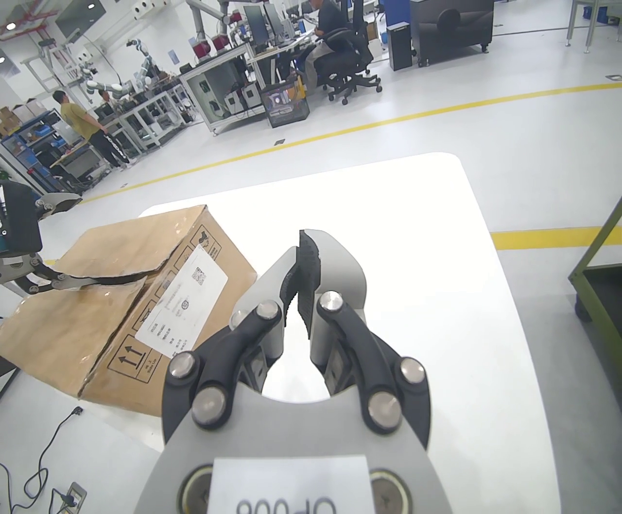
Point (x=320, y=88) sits 3157 mm from the camera.
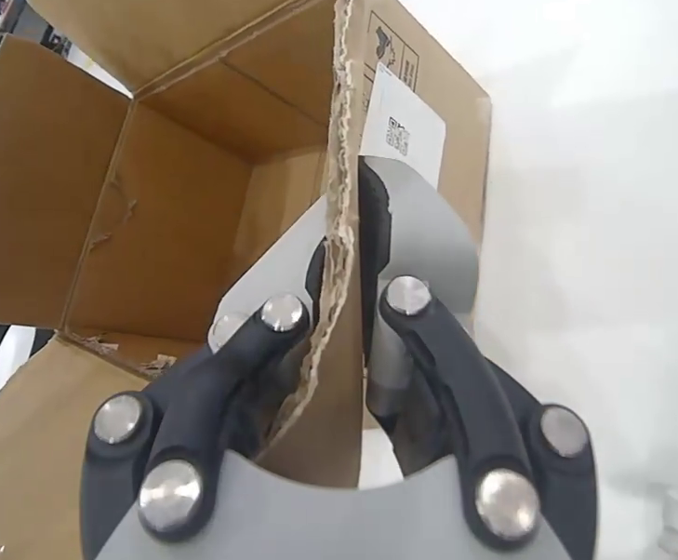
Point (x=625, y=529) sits 235 mm from the camera.
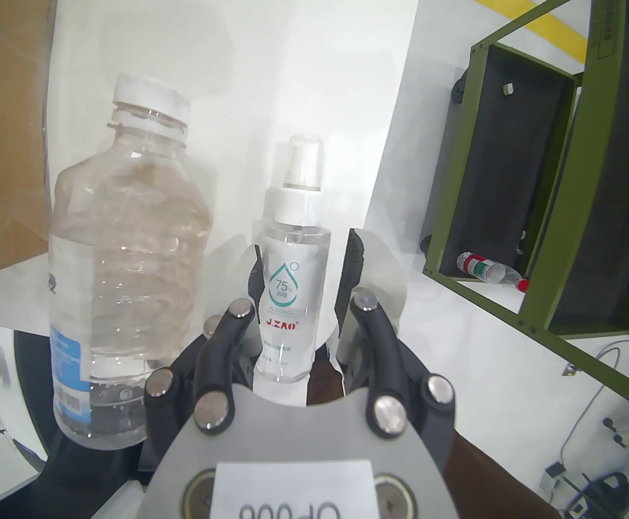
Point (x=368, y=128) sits 149 mm from the camera.
